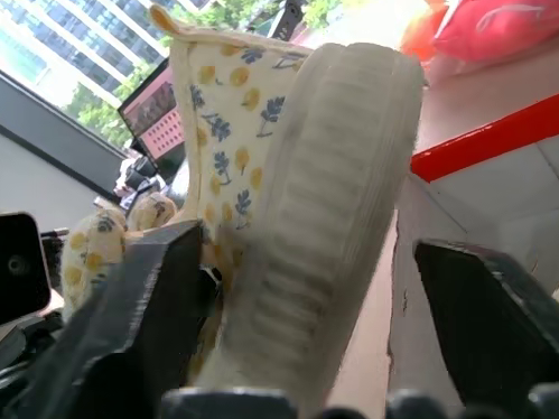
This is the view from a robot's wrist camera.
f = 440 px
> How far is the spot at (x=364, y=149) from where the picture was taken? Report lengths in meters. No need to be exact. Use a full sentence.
The estimated depth of the spot at (x=364, y=149) from the camera is 0.10 meters.
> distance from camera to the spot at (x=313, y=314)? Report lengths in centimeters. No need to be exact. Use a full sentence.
The distance from the camera to the spot at (x=313, y=314) is 10 centimeters.
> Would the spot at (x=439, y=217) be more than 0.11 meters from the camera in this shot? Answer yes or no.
yes
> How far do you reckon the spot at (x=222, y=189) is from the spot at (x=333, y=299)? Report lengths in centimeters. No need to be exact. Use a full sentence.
The 3D distance between the spot at (x=222, y=189) and the spot at (x=333, y=299) comes to 4 centimeters.
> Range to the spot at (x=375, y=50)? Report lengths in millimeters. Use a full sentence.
The distance from the camera to the spot at (x=375, y=50) is 112 millimeters.
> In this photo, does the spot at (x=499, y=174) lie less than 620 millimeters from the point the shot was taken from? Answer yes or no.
yes
